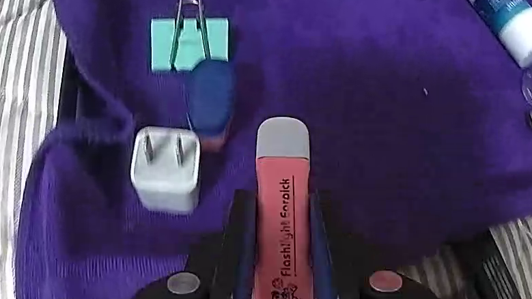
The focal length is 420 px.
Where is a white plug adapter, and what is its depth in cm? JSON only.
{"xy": [164, 171], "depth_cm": 16.1}
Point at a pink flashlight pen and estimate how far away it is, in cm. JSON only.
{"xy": [281, 257], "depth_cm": 10.9}
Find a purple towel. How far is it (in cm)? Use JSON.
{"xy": [356, 44], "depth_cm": 25.2}
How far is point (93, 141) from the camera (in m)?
0.163
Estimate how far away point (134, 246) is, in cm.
15.5
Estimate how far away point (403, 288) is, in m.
0.074
